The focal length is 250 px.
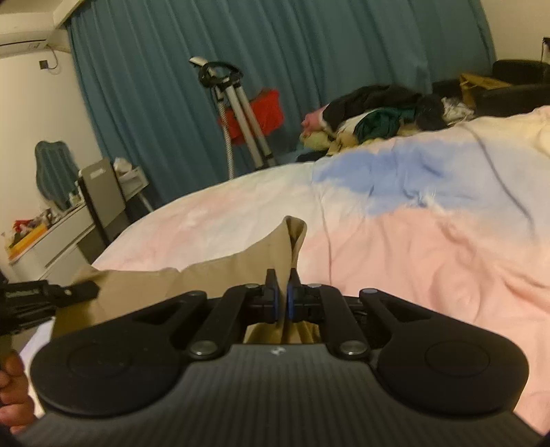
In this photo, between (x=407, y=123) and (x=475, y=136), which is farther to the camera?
(x=407, y=123)

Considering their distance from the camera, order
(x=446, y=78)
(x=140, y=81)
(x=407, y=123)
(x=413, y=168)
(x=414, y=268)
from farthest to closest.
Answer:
1. (x=140, y=81)
2. (x=446, y=78)
3. (x=407, y=123)
4. (x=413, y=168)
5. (x=414, y=268)

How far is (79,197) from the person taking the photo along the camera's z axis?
129.0cm

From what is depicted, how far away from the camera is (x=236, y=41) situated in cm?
130.7

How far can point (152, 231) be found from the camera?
21.21 inches

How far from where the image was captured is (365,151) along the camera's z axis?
0.495m

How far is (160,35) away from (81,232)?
1.401 m

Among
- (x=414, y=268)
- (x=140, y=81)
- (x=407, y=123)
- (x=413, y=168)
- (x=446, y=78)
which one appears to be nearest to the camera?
(x=414, y=268)

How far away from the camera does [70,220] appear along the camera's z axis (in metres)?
1.037

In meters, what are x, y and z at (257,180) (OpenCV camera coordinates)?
(-0.049, -0.079, 0.581)

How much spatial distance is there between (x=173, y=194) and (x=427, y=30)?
2170 millimetres

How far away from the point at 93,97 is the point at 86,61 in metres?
0.360

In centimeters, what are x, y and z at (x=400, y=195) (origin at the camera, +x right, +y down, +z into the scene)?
(17.4, -2.8, 33.8)

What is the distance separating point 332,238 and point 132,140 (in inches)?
76.72

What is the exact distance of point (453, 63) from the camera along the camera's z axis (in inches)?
45.13

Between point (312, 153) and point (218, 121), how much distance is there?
74.2 cm

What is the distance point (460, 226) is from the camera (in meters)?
0.237

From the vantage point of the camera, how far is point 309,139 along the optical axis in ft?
4.292

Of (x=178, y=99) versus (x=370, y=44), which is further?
(x=178, y=99)

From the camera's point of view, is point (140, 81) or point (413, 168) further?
point (140, 81)

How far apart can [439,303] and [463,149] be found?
1.112 feet

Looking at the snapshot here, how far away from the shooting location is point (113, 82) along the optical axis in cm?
148.9

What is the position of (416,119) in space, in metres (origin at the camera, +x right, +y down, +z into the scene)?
(0.612, -0.424, 0.974)
